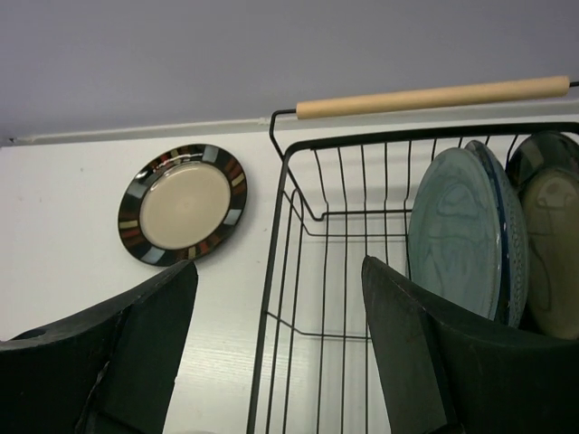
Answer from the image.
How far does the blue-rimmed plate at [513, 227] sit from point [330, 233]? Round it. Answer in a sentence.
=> That's roughly 0.28 m.
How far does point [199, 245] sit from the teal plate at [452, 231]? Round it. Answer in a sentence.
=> That's roughly 0.35 m.
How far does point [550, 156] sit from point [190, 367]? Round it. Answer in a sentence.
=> That's roughly 0.47 m.
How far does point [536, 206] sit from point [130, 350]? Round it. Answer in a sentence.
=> That's roughly 0.37 m.
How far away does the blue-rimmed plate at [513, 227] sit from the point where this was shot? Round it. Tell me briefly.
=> Somewhere near 0.25 m.
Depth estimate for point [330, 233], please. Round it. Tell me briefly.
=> 0.52 m.
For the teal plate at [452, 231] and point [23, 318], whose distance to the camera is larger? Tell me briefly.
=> Looks like point [23, 318].
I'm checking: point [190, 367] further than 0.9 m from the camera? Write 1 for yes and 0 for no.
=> 0
